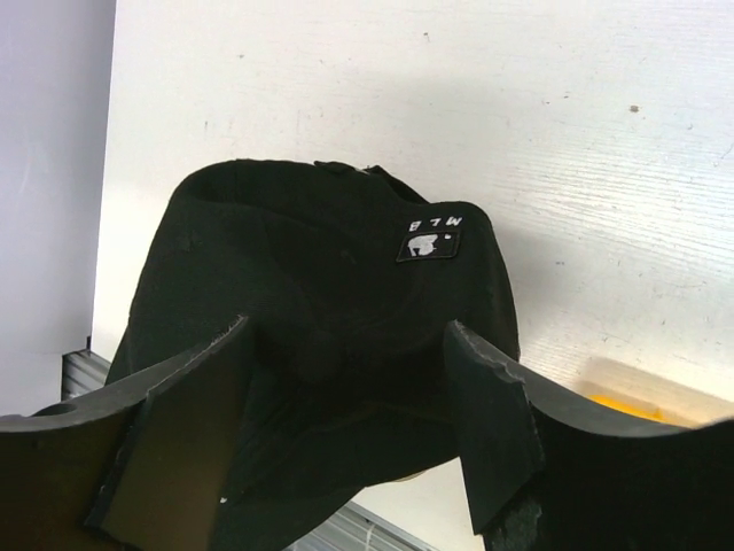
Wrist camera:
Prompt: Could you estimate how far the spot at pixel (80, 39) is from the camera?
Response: around 67.7cm

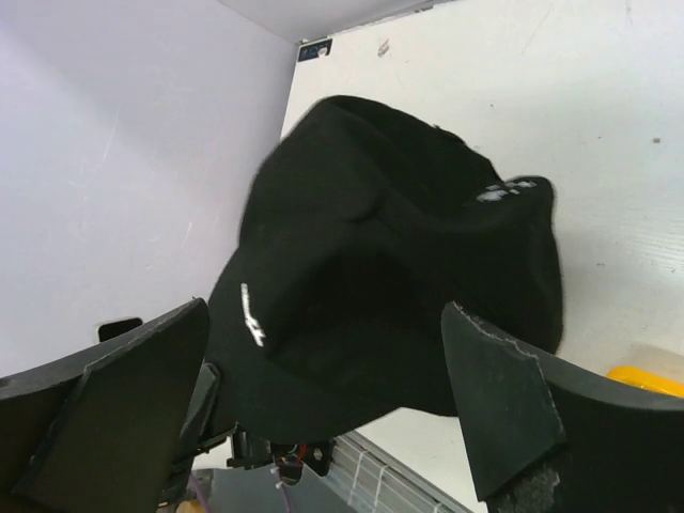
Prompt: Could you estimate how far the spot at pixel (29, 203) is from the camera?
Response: around 70.4cm

